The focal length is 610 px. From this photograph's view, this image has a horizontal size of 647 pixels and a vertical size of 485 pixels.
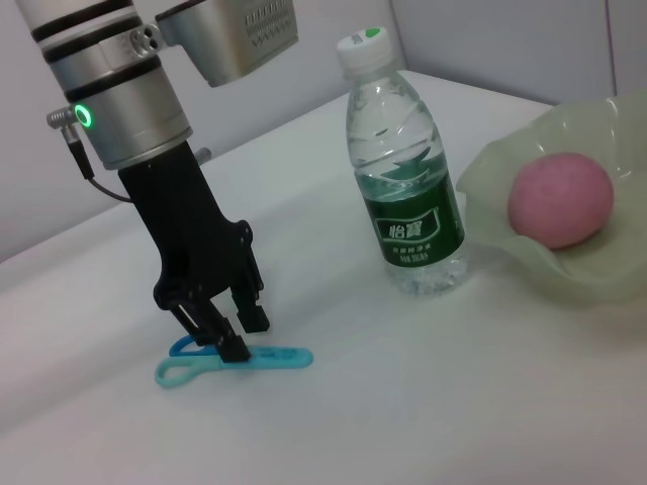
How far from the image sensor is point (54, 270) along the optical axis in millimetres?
677

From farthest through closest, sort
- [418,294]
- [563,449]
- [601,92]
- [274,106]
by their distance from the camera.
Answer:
[274,106], [601,92], [418,294], [563,449]

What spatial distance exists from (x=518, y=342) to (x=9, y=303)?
0.522 metres

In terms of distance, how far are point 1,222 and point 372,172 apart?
559 millimetres

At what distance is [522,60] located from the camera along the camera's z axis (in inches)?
24.50

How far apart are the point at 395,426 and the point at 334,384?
57 millimetres

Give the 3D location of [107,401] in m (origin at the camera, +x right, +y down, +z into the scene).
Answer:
(-0.161, 0.114, 0.446)

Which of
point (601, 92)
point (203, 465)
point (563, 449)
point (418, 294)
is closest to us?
point (563, 449)

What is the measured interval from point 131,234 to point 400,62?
451 millimetres

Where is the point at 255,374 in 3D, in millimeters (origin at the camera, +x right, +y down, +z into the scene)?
(-51, 88, 417)

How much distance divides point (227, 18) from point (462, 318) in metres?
0.228

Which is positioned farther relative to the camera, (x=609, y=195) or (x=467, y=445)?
(x=609, y=195)

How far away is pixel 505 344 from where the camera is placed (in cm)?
36.5

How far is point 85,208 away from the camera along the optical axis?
77.9 centimetres

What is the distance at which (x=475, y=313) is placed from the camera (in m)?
0.395

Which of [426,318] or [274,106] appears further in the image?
[274,106]

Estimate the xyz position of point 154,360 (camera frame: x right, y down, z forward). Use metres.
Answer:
(-0.135, 0.089, 0.471)

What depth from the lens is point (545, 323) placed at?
369 millimetres

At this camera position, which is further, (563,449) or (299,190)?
(299,190)

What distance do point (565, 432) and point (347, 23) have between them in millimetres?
666

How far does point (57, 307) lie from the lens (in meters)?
0.598

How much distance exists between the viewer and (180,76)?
76.8cm

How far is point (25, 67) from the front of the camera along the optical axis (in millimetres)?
691
